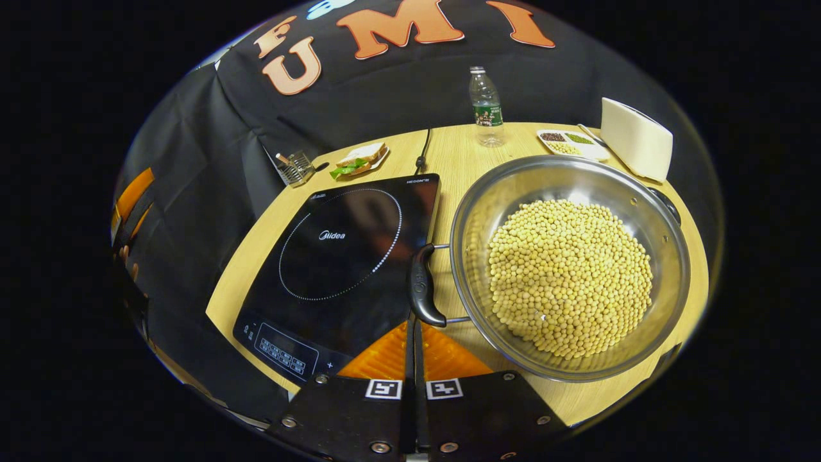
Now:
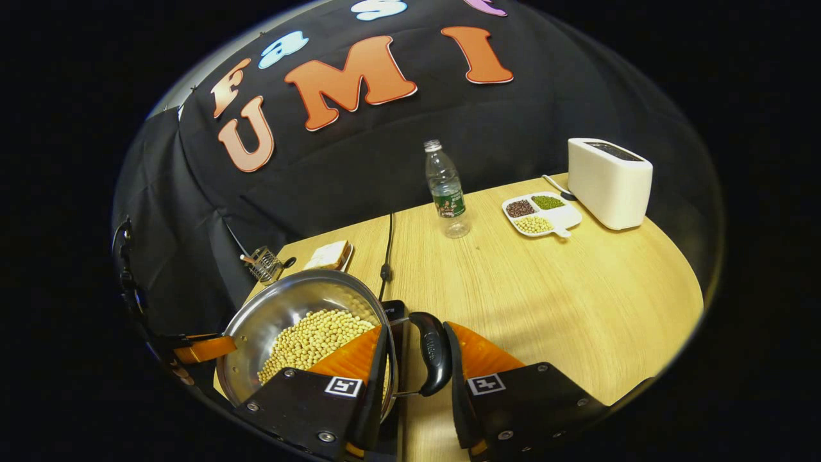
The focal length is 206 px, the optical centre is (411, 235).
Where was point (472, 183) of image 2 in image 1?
[510, 117]
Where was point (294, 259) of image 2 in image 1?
[327, 164]
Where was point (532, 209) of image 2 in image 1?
[565, 140]
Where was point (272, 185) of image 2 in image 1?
[313, 104]
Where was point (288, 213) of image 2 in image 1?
[325, 129]
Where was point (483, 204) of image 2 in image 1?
[518, 130]
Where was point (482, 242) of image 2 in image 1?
[515, 153]
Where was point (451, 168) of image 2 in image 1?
[492, 89]
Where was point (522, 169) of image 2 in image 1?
[558, 116]
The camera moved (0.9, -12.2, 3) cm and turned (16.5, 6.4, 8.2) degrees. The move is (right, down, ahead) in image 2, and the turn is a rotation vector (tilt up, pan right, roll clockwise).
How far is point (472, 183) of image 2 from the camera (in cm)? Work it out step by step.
Match in image 1: (510, 117)
Lens distortion: too large to triangulate
Depth ≈ 63.6 cm
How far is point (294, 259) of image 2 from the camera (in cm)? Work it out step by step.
Match in image 1: (327, 164)
Lens distortion: too large to triangulate
Depth ≈ 56.9 cm
